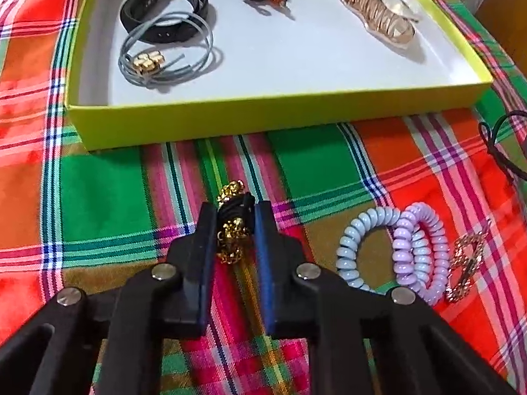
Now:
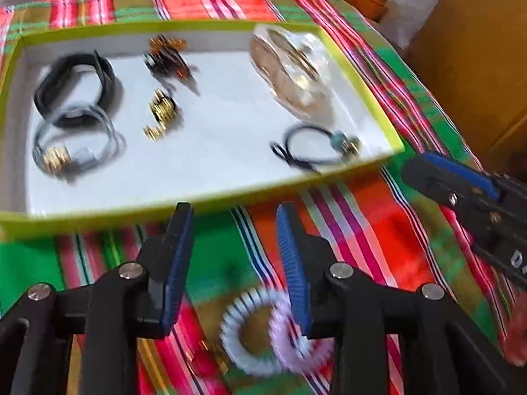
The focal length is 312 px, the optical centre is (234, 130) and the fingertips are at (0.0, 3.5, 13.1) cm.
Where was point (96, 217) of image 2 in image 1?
[202, 109]
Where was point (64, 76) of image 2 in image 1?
out of view
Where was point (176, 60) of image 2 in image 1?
out of view
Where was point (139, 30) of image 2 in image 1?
out of view
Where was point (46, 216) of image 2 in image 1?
[140, 106]
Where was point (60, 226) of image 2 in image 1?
[152, 127]
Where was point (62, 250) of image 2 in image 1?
[149, 161]
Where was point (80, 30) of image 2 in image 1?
out of view
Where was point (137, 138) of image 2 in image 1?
[235, 51]
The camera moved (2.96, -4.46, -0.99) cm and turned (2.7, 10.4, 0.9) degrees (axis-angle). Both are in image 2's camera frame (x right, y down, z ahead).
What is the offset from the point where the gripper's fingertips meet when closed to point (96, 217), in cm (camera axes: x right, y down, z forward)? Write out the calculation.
In image 1: (202, 109)
Lens distortion: too large to triangulate
Depth by eye ≈ 13.8 cm
Right of the camera ≈ -6.7 cm
Down from the camera ≈ 4.3 cm
Offset = (right, down, depth) - fingertips = (-6.7, 4.3, 13.8) - (0.0, 3.5, 13.1) = (-6.7, 0.8, 0.7) cm
Between the fingers? no
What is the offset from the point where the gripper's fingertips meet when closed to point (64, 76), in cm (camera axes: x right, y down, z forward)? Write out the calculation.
In image 1: out of view, so can't triangulate
Depth by eye ≈ 20.3 cm
Right of the camera ≈ -12.5 cm
Down from the camera ≈ -4.0 cm
Offset = (right, down, depth) - fingertips = (-12.5, -4.0, 20.3) - (0.0, 3.5, 13.1) = (-12.5, -7.5, 7.2) cm
Between the fingers? no
